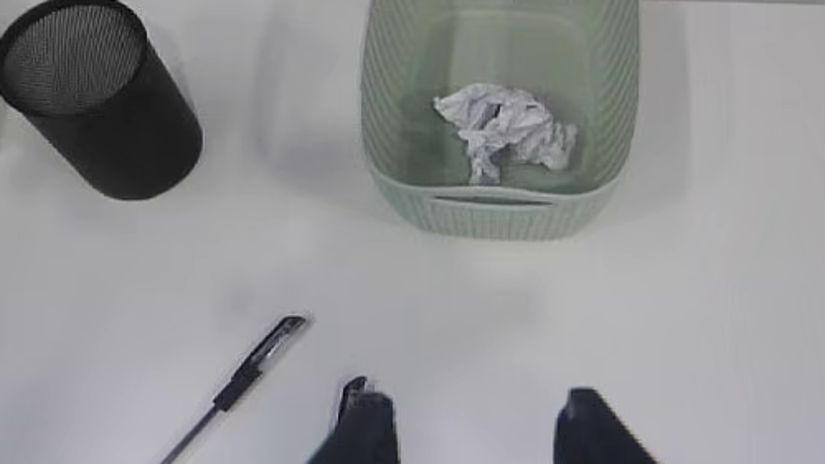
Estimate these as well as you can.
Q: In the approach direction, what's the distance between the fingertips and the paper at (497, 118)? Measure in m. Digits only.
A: 0.380
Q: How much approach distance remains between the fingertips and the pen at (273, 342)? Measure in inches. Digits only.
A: 12.2
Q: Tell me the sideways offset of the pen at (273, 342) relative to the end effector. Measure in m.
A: left 0.109
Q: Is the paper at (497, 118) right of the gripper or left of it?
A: right
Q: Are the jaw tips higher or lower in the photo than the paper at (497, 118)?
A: lower
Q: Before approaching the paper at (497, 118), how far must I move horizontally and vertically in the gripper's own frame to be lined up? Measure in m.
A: right 0.024, down 0.060
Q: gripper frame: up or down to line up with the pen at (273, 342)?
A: down
